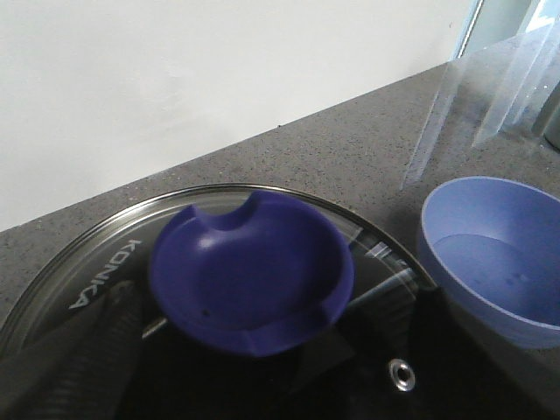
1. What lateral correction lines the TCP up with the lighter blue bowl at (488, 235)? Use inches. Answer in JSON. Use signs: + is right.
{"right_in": 7.5}
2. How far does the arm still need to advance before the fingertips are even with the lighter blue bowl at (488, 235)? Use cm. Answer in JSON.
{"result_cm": 25.0}
